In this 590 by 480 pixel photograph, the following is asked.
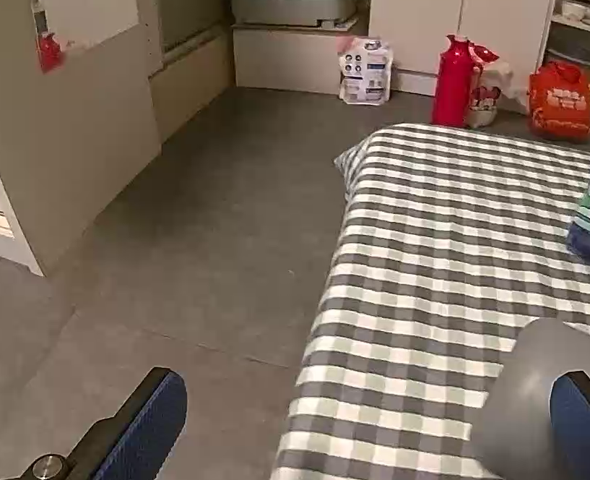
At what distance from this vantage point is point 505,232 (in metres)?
0.293

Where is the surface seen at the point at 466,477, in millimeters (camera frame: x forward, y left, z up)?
(168, -74, -107)

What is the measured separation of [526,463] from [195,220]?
108.8 centimetres

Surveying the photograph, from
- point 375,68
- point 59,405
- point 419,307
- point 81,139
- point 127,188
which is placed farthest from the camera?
point 375,68

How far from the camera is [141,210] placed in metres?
1.207

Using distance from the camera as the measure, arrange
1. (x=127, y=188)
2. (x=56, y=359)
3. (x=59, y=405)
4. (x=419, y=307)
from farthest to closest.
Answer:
1. (x=127, y=188)
2. (x=56, y=359)
3. (x=59, y=405)
4. (x=419, y=307)

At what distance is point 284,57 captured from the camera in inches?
68.40

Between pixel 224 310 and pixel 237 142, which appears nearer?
pixel 224 310

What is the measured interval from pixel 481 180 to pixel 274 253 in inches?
28.90

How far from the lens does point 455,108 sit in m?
1.387

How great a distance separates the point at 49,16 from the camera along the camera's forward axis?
2.732ft

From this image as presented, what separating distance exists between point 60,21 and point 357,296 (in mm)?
1036

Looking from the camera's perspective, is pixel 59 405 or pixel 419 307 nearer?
pixel 419 307

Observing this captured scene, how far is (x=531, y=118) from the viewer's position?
4.893ft

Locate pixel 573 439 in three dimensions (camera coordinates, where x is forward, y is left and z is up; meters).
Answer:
(0.082, -0.064, -0.048)

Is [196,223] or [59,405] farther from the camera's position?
[196,223]

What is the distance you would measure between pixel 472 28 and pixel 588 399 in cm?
177.7

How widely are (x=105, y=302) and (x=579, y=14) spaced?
6.500 feet

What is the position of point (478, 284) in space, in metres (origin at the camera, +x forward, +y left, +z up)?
(0.258, -0.113, -0.028)

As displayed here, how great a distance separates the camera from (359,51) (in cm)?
158.5

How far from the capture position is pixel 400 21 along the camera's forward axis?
5.222 feet

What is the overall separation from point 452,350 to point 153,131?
135.5cm

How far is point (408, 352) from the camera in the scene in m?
0.225
